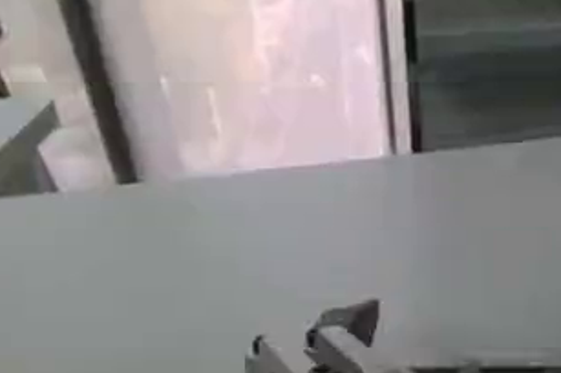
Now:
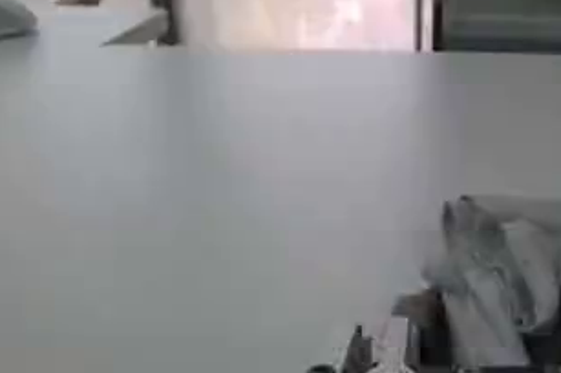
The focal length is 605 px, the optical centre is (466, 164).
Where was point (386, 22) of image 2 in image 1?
[346, 23]
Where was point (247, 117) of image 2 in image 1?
out of view
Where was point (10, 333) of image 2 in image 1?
out of view
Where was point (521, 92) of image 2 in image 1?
out of view
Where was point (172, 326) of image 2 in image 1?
out of view
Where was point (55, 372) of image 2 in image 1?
out of view
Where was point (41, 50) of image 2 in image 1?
out of view
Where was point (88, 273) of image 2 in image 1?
out of view
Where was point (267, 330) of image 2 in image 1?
out of view
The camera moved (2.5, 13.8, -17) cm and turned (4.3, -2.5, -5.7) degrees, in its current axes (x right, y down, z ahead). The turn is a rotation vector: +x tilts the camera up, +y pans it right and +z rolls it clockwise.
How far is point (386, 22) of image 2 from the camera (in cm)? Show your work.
Match in image 1: (346, 23)
Lens distortion: small
With the camera's turn undone = (346, 23) rotated by (-4.3, 2.5, 5.7) degrees = (387, 61)
Shift in y = 61 - 22 = 39 px
Pixels from centre = 61 - 164 = -103 px
Depth = (focal length · move down - pixels from centre · move ahead) / shift = (605 · 13.8 - (-103) · (-17)) / 39 = (8349 - 1751) / 39 = 6598 / 39 = 169.2 cm
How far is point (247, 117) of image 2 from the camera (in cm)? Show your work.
Match in image 1: out of view, so can't triangulate
Depth ≈ 40.6 cm
